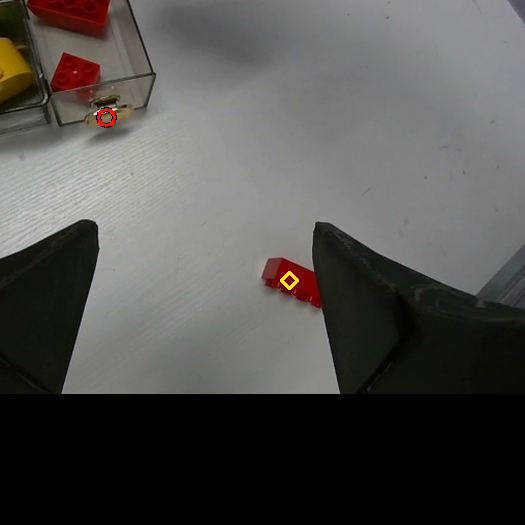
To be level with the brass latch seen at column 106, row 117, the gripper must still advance 16.3 centimetres.
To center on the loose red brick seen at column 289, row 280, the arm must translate right.
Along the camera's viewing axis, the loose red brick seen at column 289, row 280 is 33.9 centimetres out.
